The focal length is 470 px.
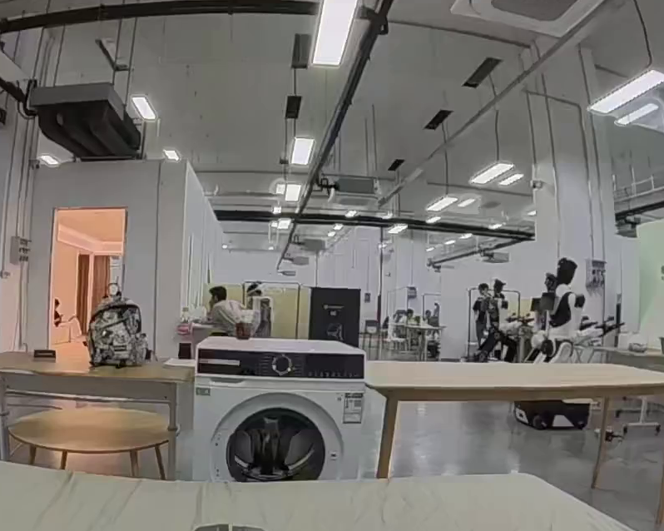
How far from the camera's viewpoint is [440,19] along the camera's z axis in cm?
647.6

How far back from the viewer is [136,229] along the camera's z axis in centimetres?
629.0

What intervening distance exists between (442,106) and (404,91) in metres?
0.934

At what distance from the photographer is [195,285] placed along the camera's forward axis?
7210 millimetres

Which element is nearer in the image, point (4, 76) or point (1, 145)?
point (4, 76)

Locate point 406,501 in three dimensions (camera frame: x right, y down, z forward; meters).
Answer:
(0.184, 0.510, 0.960)

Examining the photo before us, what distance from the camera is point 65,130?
17.089 feet

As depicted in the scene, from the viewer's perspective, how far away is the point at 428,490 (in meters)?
1.030

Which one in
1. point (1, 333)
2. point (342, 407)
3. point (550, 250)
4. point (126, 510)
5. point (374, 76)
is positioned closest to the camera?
point (126, 510)

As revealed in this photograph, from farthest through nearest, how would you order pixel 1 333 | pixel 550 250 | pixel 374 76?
pixel 374 76, pixel 550 250, pixel 1 333

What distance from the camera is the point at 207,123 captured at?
27.006 feet

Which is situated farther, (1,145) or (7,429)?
(1,145)

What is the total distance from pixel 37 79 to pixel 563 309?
706.1 centimetres

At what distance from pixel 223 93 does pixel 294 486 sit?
8184mm

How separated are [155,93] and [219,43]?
1.722m

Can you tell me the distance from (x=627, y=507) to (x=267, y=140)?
25.741 ft

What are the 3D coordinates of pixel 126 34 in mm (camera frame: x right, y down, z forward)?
(-3014, -3741, 6436)

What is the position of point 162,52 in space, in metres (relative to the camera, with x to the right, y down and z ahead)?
(-2.656, -3.658, 7.148)

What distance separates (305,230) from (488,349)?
3.685m

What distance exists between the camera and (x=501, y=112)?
7.810 metres

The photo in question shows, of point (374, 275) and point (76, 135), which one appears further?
point (374, 275)

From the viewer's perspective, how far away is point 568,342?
4.116 m

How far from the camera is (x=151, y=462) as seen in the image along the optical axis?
65.65 inches
